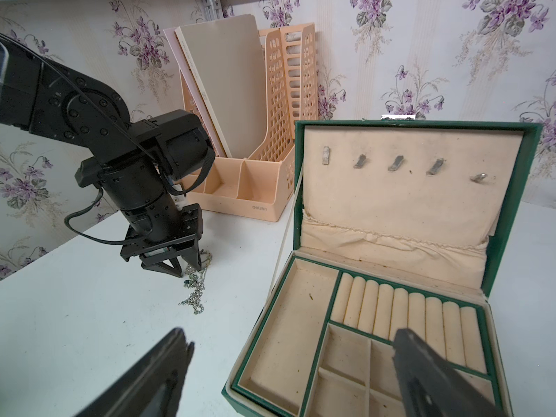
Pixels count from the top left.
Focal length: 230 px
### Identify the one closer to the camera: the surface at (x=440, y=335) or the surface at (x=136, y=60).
The surface at (x=440, y=335)

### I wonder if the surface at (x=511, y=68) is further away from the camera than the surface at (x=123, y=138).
Yes

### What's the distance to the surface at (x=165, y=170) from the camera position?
0.29 meters

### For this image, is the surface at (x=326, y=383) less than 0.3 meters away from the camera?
Yes

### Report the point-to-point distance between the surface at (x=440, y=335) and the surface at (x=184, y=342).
0.25 meters

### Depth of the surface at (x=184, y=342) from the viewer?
0.10 meters

